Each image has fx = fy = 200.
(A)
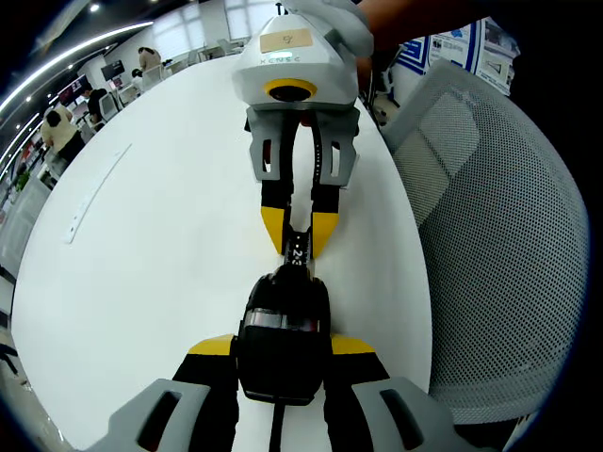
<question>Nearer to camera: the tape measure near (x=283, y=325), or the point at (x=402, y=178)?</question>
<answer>The tape measure near (x=283, y=325)</answer>
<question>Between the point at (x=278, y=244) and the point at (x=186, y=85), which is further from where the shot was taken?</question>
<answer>The point at (x=186, y=85)</answer>
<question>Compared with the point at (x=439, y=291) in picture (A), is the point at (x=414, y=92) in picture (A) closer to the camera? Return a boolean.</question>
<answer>False</answer>
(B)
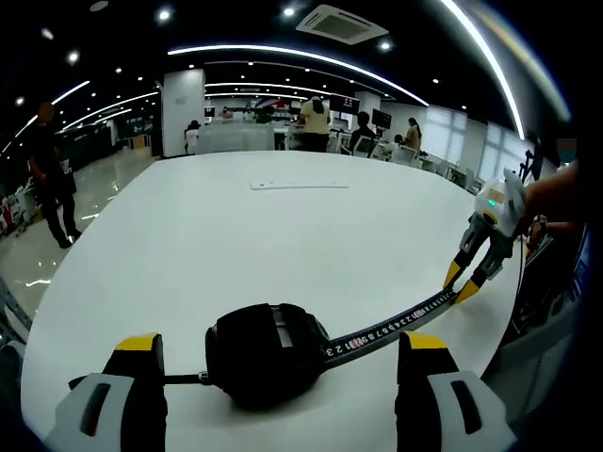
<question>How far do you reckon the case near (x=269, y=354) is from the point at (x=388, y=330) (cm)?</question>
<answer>Approximately 15.4 centimeters</answer>
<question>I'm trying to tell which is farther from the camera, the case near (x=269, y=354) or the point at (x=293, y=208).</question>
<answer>The point at (x=293, y=208)</answer>
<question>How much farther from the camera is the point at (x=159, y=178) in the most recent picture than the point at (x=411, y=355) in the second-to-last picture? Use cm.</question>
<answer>43.1 centimeters</answer>
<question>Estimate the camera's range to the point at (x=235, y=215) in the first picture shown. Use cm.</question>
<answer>Approximately 22.1 centimeters</answer>
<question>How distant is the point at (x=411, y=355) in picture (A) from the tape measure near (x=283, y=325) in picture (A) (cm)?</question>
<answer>Approximately 14.6 centimeters</answer>
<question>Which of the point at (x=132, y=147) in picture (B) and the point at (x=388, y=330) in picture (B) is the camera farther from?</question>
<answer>The point at (x=132, y=147) in picture (B)</answer>
